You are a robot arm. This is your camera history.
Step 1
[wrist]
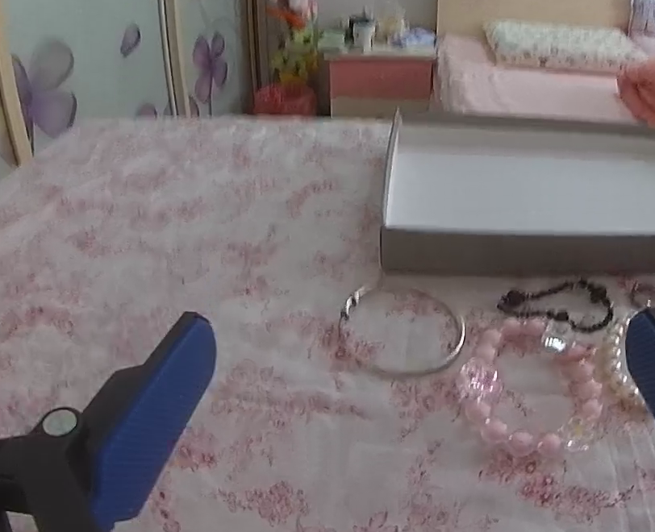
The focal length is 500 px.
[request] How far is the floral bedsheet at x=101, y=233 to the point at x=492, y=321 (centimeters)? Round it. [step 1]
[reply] 29cm
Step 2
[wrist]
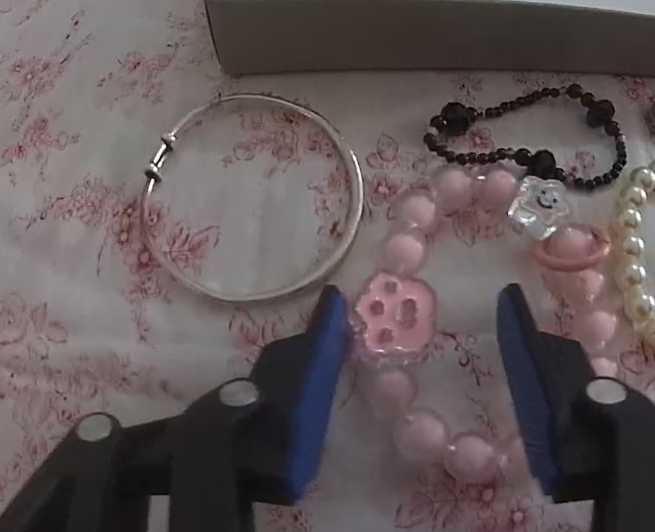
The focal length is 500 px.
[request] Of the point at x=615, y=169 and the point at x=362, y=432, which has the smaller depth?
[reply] the point at x=362, y=432
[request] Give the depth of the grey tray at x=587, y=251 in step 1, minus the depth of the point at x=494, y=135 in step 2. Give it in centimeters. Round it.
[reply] 12cm
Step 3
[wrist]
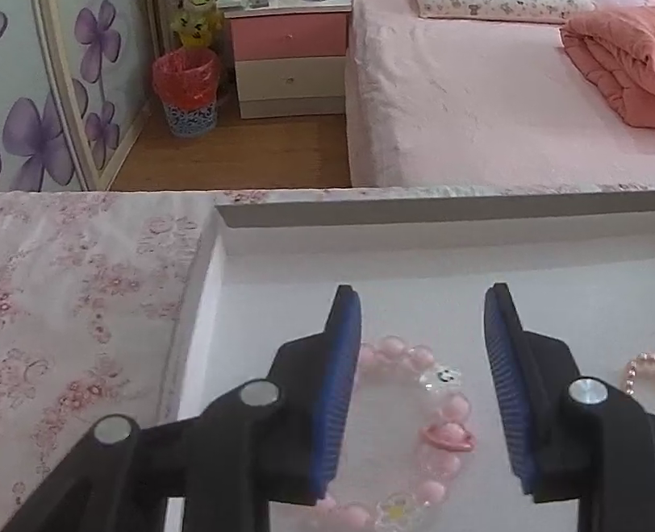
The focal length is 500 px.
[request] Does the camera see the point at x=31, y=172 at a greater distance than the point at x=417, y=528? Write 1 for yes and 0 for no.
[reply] 1
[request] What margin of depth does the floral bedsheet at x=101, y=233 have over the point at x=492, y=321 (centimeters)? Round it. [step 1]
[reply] 10cm
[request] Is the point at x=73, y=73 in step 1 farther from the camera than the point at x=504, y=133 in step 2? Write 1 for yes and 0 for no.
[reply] 1
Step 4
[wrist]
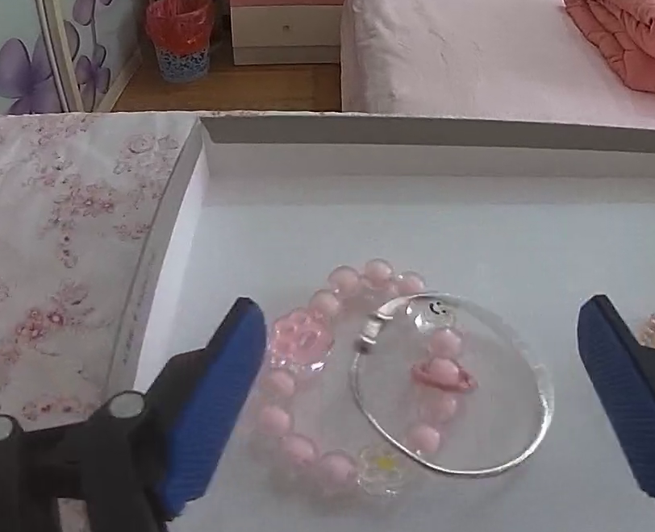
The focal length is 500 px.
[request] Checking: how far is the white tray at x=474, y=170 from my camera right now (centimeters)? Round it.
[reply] 24cm
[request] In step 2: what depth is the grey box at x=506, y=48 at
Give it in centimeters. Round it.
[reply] 15cm
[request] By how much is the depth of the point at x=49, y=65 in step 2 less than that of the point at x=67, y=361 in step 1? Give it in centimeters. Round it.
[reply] 8cm
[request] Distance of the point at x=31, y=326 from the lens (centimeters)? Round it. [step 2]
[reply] 13cm
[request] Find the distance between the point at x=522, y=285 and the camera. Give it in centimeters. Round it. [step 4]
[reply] 20cm
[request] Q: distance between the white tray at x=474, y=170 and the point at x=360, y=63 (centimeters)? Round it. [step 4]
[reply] 93cm
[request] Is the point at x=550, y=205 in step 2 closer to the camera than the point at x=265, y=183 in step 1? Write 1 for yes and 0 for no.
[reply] 1
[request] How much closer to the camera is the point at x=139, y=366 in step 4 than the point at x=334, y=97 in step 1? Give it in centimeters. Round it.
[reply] 185cm
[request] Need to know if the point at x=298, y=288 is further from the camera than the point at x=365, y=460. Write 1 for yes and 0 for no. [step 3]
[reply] 1
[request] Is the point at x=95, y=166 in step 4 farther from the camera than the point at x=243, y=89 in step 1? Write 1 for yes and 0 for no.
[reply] 0
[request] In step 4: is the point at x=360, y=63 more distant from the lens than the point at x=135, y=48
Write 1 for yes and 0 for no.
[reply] 0
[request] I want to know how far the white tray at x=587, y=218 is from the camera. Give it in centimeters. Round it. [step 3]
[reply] 26cm
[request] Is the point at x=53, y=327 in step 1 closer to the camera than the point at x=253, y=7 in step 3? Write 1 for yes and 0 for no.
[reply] 1
